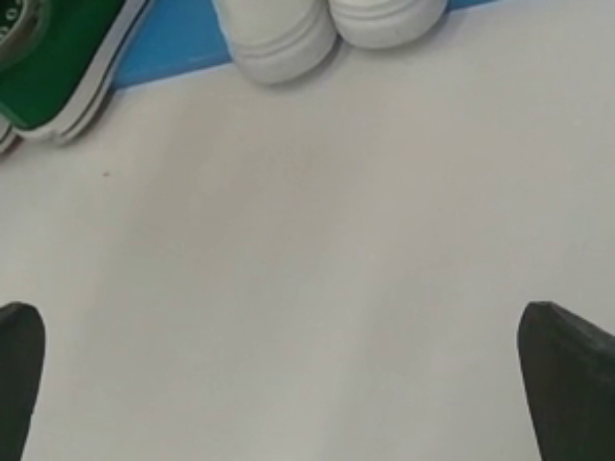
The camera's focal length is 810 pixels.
How far from the camera would you say pixel (480, 109) is?
1) 44.4 cm 2) 72.6 cm
1) 44.4 cm
Identify the one closer to the camera: pixel (587, 160) or pixel (306, 193).
1) pixel (587, 160) 2) pixel (306, 193)
1) pixel (587, 160)
Which of pixel (603, 349) and pixel (124, 296) is the camera farther from?
1) pixel (124, 296) 2) pixel (603, 349)
1) pixel (124, 296)
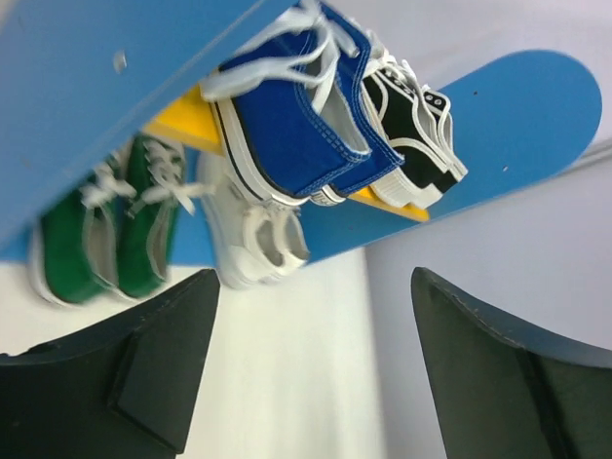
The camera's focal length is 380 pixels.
How far from the camera would you say pixel (520, 128) is?
1) 53.6 cm 2) 33.8 cm
1) 53.6 cm
Identify the one closer to the camera: pixel (507, 276) or pixel (204, 83).
1) pixel (507, 276) 2) pixel (204, 83)
2) pixel (204, 83)
Which of pixel (13, 445) and pixel (532, 170) is the camera farther from?
1) pixel (13, 445) 2) pixel (532, 170)
2) pixel (532, 170)
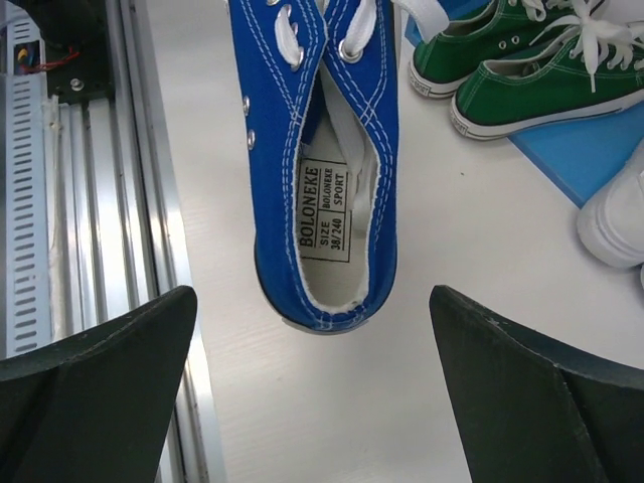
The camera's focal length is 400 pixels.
How far from the camera would you say pixel (39, 255) is?
1) 37.6 cm 2) 17.8 cm 3) 8.4 cm 4) 79.3 cm
1) 37.6 cm
Identify the one closer to the camera: pixel (316, 195) or pixel (417, 134).
1) pixel (417, 134) 2) pixel (316, 195)
2) pixel (316, 195)
Which of pixel (125, 235) and pixel (430, 464) is the camera farther from?
1) pixel (125, 235) 2) pixel (430, 464)
1) pixel (125, 235)
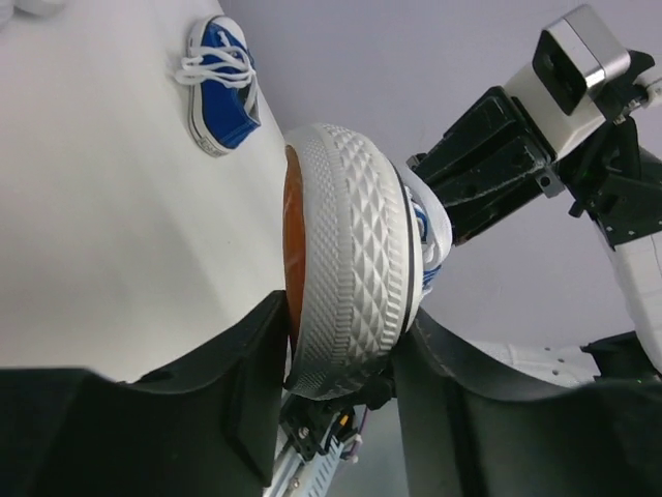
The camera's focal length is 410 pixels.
How far from the camera would you say pixel (415, 356) is?
1) 12.4 cm 2) 8.5 cm
2) 8.5 cm
Identify the one closer to the camera: pixel (6, 236) or pixel (179, 19).
1) pixel (179, 19) 2) pixel (6, 236)
2) pixel (6, 236)
Which of pixel (121, 240) and pixel (356, 259) is the camera farther from?
1) pixel (121, 240) 2) pixel (356, 259)
1) pixel (121, 240)
